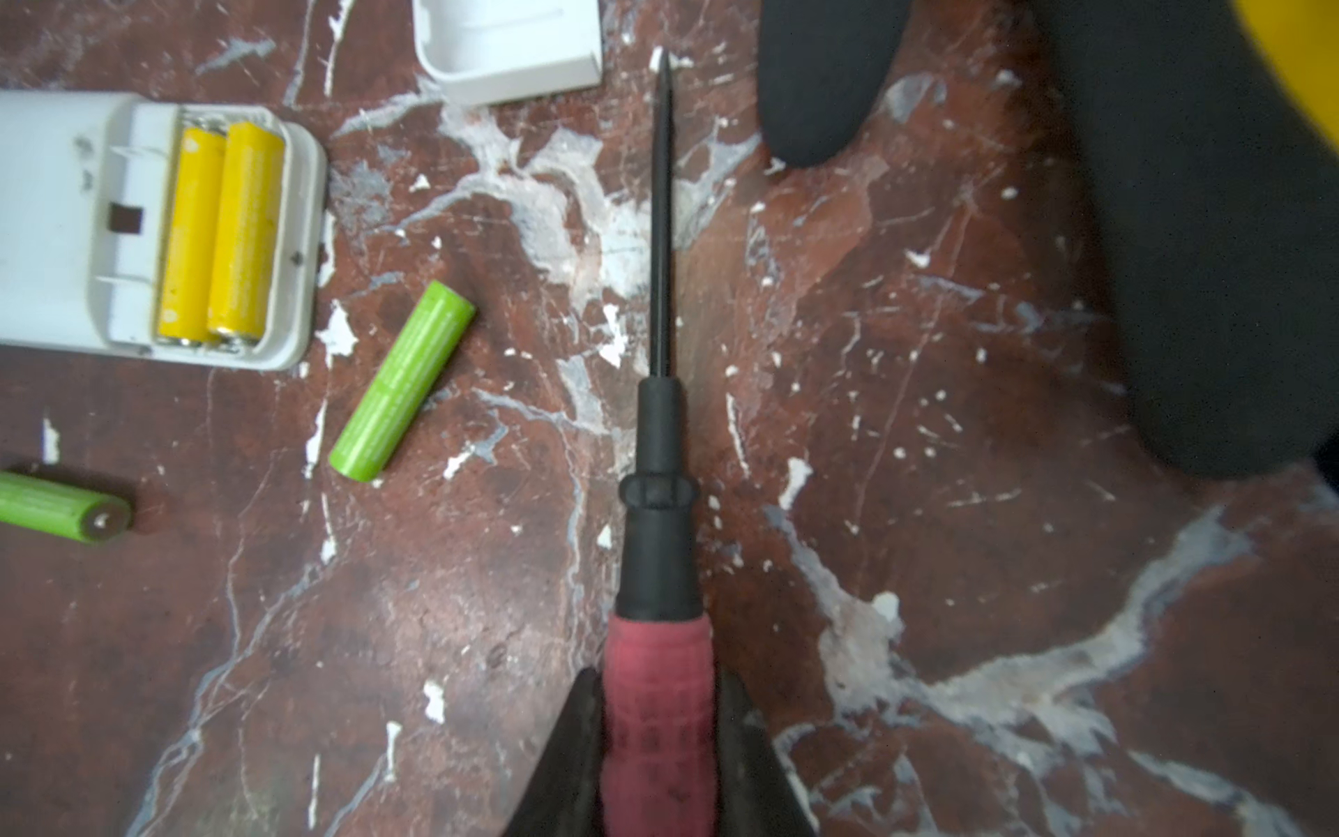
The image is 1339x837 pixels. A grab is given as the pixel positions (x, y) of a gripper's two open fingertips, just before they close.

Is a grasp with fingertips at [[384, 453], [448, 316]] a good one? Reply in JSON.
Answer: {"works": false, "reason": "too_narrow"}

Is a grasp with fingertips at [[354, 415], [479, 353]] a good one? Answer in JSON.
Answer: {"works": false, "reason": "finger_hits_object"}

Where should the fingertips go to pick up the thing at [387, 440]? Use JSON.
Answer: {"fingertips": [[361, 344], [472, 427]]}

